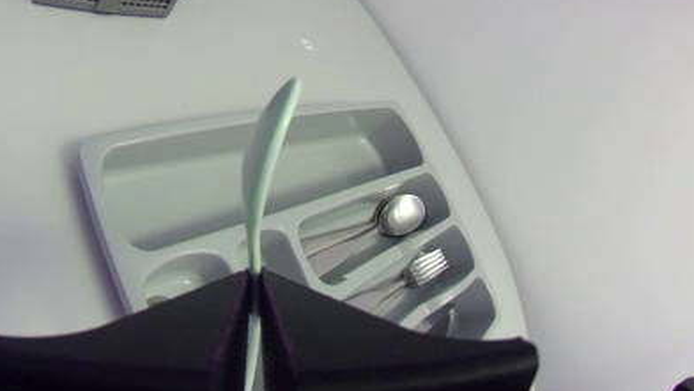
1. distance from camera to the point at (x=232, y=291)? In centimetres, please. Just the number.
8.9
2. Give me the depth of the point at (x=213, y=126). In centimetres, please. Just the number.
27.4
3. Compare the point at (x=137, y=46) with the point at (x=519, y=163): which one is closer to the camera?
point at (x=137, y=46)
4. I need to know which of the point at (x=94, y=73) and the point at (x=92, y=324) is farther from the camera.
point at (x=94, y=73)
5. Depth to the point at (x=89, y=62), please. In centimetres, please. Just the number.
26.3
